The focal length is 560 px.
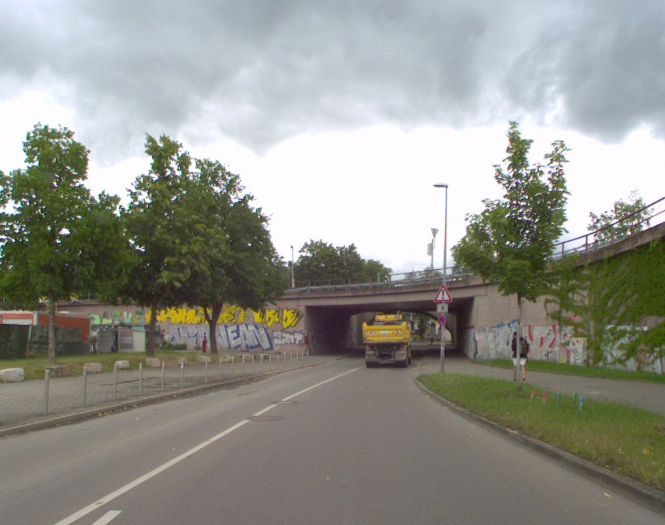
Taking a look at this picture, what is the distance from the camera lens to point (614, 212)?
251 feet

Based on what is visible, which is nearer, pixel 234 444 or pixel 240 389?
pixel 234 444

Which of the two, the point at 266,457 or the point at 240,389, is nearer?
the point at 266,457

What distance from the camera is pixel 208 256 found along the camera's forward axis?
29.7 metres

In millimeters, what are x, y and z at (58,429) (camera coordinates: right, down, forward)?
(-4978, 2950, 9506)

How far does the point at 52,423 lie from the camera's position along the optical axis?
10.1 m

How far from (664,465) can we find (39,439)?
8.60 meters

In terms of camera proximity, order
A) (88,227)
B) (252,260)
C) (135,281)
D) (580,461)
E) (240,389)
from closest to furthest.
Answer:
(580,461) → (240,389) → (88,227) → (135,281) → (252,260)

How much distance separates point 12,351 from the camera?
2664cm

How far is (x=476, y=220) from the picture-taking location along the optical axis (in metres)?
15.3

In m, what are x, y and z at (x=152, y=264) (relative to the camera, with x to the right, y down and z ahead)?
(-9.69, 0.17, 29.44)

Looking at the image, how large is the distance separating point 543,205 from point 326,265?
65390mm

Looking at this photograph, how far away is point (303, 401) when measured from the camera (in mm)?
14811

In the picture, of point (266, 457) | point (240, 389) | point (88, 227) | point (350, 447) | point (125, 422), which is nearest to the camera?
point (266, 457)

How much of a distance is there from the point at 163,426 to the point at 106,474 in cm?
394

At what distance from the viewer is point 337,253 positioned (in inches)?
3140

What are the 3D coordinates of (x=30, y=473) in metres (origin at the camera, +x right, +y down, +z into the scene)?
(-3.61, 2.46, 6.17)

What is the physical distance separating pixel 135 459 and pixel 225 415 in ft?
15.4

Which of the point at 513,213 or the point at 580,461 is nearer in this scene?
the point at 580,461

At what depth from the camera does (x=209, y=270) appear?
31.0 metres

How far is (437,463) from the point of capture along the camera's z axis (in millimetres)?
7080

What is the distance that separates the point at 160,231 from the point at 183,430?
20041 mm

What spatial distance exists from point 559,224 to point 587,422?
642cm
